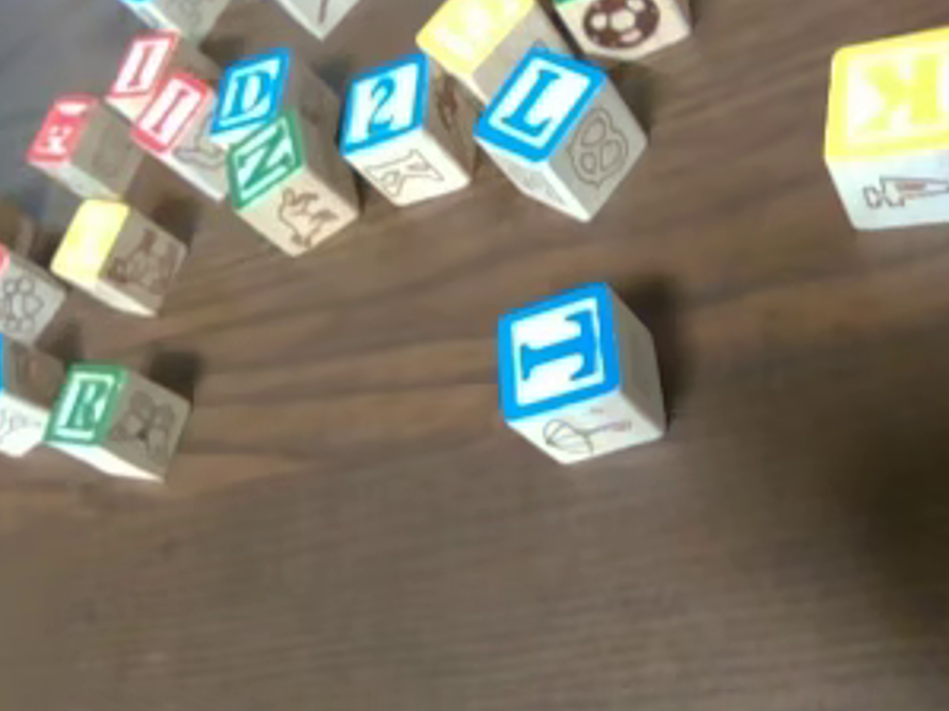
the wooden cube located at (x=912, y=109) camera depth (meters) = 0.22
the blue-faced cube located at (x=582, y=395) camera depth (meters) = 0.24
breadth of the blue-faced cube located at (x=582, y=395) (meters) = 0.04
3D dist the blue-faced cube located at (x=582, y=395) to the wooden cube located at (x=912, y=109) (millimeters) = 92
